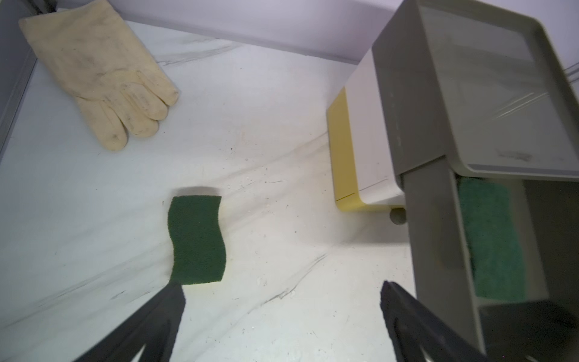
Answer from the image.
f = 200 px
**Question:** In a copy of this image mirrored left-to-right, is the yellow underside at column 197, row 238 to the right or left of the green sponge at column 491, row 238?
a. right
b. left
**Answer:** a. right

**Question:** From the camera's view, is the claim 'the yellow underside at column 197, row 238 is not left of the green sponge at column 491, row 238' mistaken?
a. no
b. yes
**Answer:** b. yes

